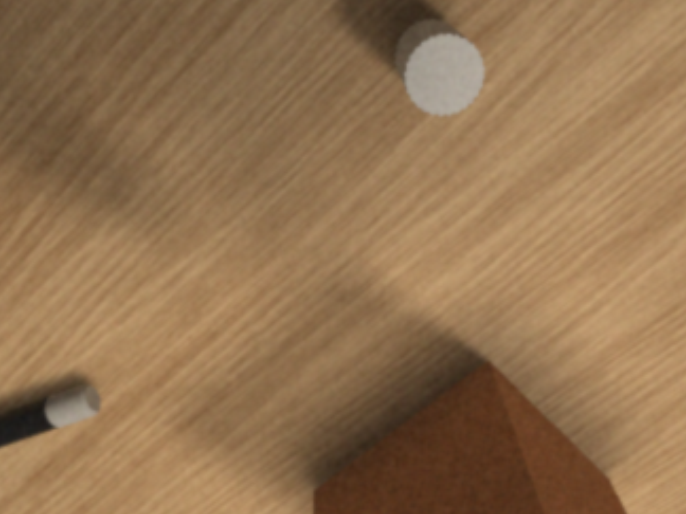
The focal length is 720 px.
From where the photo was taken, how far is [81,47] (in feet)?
0.610

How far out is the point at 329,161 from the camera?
19.9cm

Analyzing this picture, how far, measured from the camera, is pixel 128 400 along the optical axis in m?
0.231

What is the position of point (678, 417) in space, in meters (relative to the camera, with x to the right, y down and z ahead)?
(0.112, 0.054, 0.238)

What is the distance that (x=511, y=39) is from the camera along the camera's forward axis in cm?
18.7

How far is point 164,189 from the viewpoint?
0.662ft

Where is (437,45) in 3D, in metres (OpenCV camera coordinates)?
(0.021, -0.046, 0.161)

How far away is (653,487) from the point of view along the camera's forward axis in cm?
25.0

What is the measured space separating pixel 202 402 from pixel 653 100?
0.527ft

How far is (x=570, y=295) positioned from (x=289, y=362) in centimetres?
8.9

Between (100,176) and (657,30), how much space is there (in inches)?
5.96

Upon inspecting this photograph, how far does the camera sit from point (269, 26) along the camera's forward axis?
18.5 cm

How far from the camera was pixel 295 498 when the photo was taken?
24.9 centimetres
